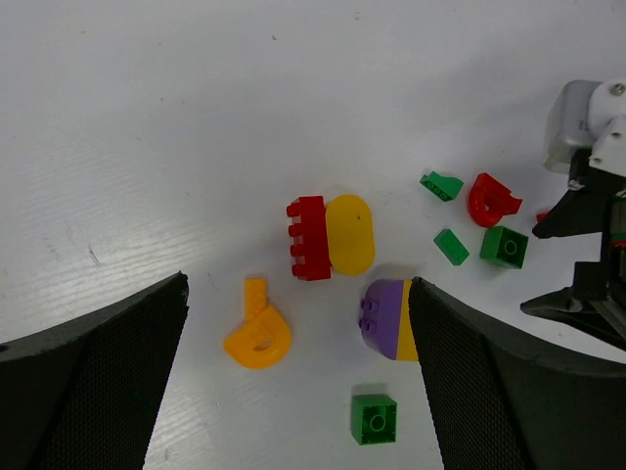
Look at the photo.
the red brick near (310, 238) measured length: 6 cm
the green brick near (374, 419) distance to camera: 31 cm
distance from camera to the red brick near (310, 238): 29 cm
real distance the green brick near (374, 419) to the red brick near (310, 238): 16 cm
